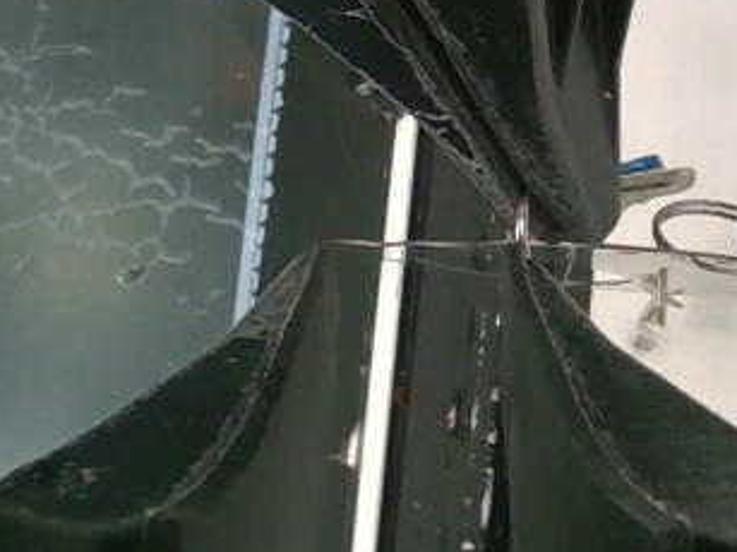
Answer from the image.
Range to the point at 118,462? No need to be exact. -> 79mm
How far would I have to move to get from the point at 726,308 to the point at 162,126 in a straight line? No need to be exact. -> 279mm
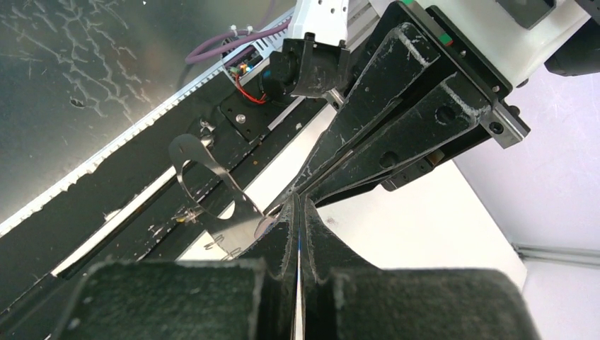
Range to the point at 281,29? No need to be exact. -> 509mm
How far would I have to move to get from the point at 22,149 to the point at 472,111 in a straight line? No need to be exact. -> 430mm
